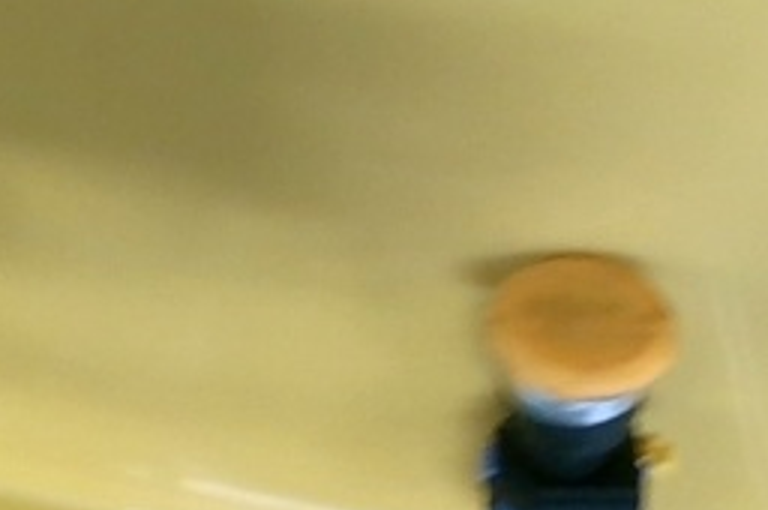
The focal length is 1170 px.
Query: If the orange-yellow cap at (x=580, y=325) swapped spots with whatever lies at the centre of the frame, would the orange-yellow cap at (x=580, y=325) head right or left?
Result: Left
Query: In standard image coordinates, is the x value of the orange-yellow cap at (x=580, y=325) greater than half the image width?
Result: Yes
